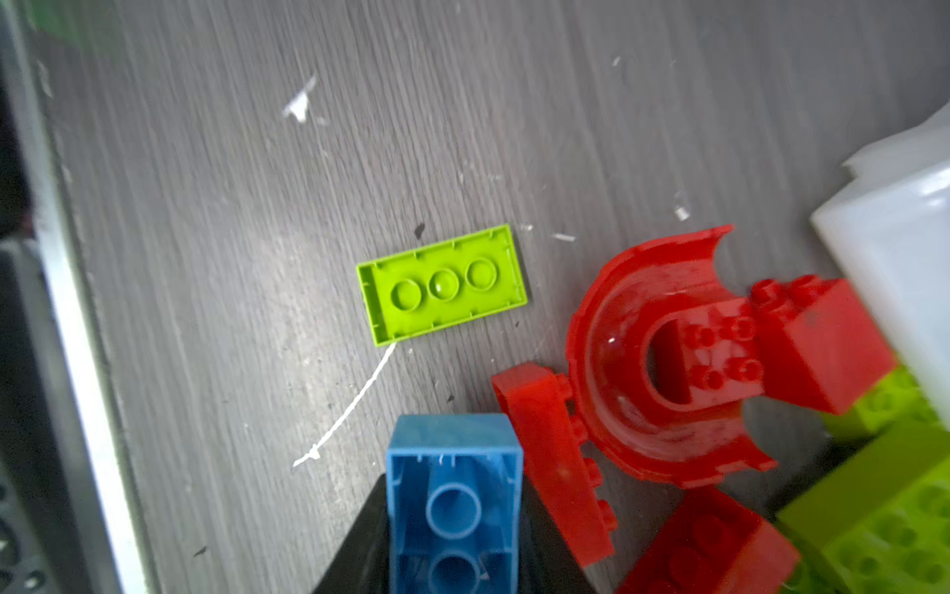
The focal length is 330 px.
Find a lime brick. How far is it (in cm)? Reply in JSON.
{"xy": [447, 283], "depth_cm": 14.0}
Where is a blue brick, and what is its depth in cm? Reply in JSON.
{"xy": [453, 456], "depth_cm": 7.9}
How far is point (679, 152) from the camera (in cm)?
15.6
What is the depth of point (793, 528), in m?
0.13
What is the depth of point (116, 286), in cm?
13.9
